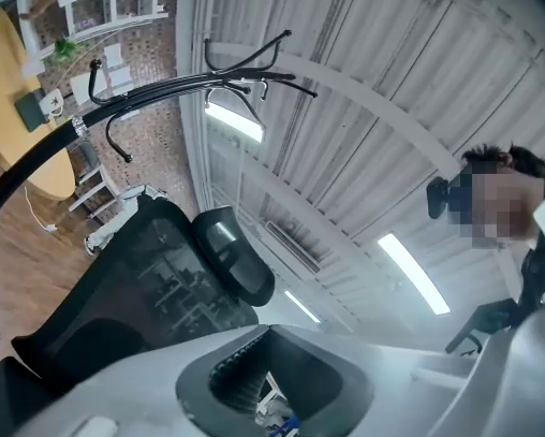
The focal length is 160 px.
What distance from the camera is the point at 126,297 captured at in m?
0.237

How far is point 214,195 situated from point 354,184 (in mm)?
3196

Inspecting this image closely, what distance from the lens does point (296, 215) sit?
2.455 metres

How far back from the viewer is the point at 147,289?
0.277 metres

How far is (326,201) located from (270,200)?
1.098m

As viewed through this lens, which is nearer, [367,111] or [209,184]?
[367,111]

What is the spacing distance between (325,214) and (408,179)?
1.209 meters

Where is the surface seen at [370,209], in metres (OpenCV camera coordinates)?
(1.203, -0.129, 1.849)

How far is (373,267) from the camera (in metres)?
2.119

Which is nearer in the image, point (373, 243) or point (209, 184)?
point (373, 243)

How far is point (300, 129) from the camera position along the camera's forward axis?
193.2cm

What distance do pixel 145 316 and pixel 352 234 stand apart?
2430 mm

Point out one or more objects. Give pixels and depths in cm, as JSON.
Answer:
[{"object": "chair", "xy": [131, 296], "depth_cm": 24.6}]

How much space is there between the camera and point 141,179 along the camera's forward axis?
2532 millimetres

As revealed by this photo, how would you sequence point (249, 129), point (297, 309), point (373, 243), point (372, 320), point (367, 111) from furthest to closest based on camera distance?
point (297, 309), point (372, 320), point (373, 243), point (249, 129), point (367, 111)

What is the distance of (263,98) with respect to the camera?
68.7cm

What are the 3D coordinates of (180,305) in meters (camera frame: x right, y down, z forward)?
(-0.225, 0.208, 0.326)

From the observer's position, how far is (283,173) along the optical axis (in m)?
2.521
